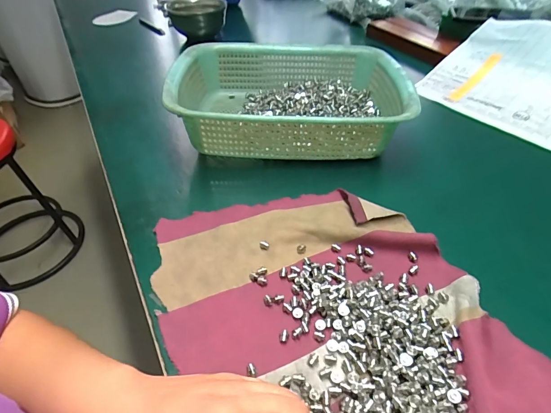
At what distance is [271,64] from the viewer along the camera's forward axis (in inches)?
20.44

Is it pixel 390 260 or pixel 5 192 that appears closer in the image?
pixel 390 260

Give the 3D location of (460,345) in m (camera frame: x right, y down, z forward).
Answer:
(0.139, 0.105, 0.262)

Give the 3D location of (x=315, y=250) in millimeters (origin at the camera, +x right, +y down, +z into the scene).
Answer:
(39, 43, 337)

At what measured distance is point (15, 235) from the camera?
4.665 ft

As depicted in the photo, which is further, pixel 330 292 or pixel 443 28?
pixel 443 28

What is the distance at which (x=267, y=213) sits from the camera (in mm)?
373

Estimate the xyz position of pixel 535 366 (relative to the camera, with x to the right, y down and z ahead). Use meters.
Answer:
(0.189, 0.116, 0.253)

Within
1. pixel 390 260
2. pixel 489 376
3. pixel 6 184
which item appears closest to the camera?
pixel 489 376

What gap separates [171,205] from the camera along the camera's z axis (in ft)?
1.289

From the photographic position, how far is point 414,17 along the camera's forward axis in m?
0.718

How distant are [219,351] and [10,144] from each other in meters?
1.357

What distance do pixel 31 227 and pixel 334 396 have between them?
5.285 feet

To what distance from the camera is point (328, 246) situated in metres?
0.337

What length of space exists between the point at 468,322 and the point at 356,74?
37.6 cm

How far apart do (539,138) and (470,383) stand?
1.154 feet

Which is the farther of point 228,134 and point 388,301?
point 228,134

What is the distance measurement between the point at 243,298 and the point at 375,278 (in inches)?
4.61

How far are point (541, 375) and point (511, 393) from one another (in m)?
0.029

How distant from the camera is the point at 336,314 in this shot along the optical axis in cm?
27.7

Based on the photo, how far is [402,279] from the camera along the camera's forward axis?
0.303m

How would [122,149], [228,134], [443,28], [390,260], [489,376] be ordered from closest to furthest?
1. [489,376]
2. [390,260]
3. [228,134]
4. [122,149]
5. [443,28]

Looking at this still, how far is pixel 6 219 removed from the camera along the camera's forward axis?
1.421 m
